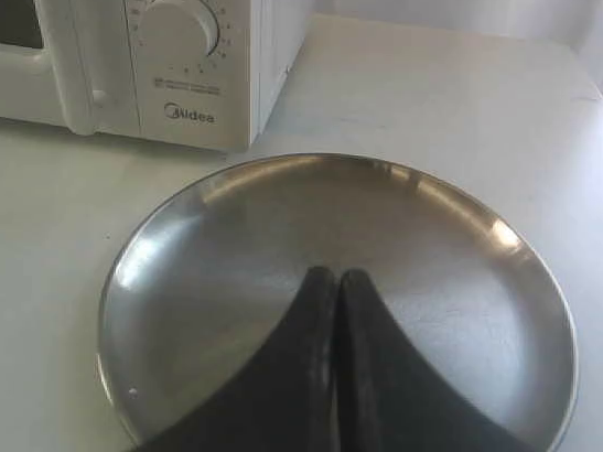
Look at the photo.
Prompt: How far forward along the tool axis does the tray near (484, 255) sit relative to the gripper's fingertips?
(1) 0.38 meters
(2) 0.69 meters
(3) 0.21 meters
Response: 3

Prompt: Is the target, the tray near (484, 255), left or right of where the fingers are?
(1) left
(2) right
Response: 2

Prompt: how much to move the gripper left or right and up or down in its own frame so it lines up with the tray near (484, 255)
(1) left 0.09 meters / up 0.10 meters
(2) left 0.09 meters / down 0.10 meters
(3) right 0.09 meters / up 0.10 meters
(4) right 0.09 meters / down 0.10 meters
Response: 4

